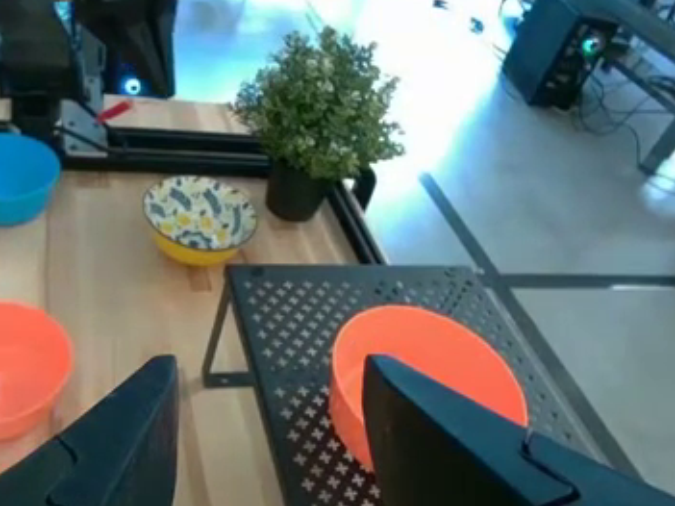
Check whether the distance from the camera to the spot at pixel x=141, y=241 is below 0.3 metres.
No
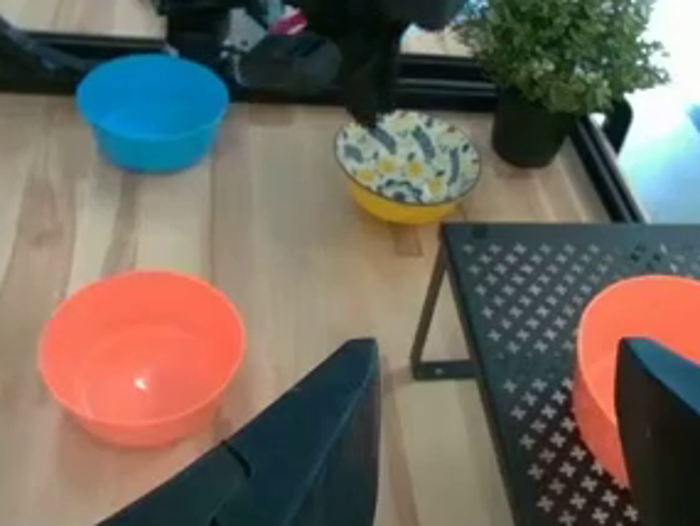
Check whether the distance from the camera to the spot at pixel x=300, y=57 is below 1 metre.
Yes
